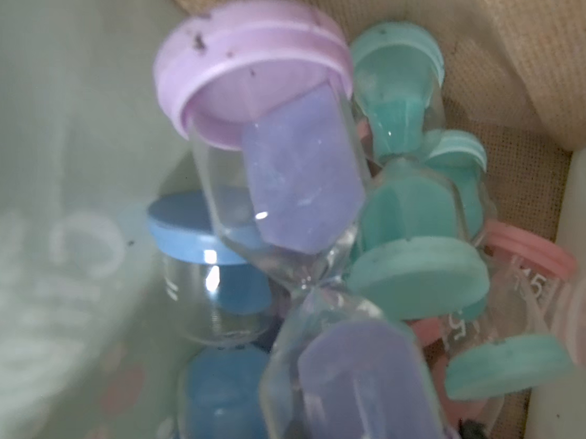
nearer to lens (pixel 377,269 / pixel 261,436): pixel 377,269
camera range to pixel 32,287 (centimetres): 8.8
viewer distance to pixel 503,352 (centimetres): 9.9
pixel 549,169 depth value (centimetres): 16.4
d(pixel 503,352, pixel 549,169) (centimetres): 11.3
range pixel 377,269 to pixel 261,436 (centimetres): 7.8
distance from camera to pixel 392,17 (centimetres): 11.3
